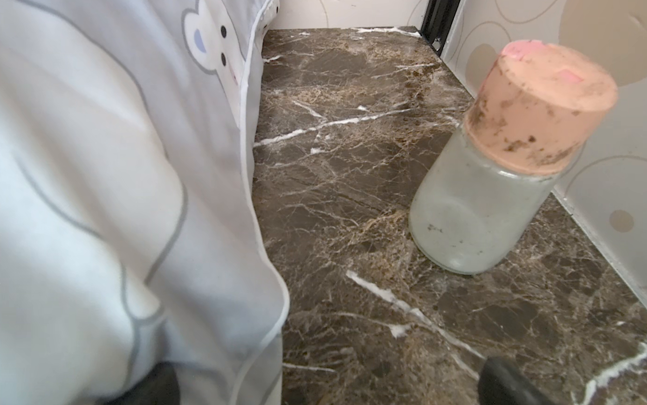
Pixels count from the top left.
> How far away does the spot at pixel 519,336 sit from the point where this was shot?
17.9 cm.
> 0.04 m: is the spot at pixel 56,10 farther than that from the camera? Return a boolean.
True
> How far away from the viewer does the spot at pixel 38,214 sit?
6.2 cm.
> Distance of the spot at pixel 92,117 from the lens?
8.1 cm.
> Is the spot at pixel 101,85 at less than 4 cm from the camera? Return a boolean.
False
